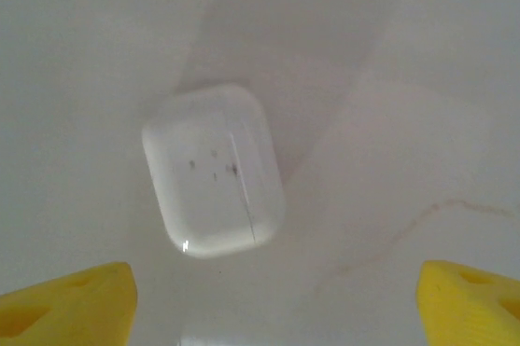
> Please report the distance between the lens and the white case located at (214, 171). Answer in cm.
12.3 centimeters
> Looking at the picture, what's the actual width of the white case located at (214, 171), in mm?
44 millimeters
